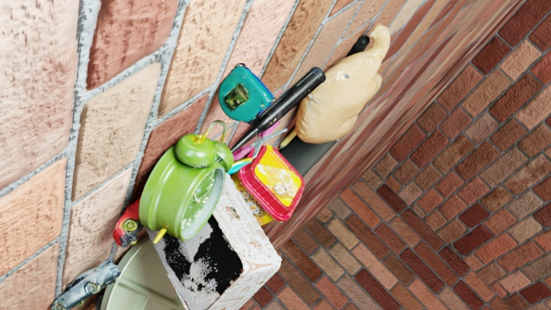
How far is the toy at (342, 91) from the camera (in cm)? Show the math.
Edges: (389, 31), (299, 139)
Actual size: about 22.3 cm
Size in the image = sqrt((389 - 299)^2 + (139 - 31)^2) = 141 px
Focal length: about 670 px
Distance from the camera = focal length * actual size / size in the image = 670 * 22.3 / 141 = 106.0 cm
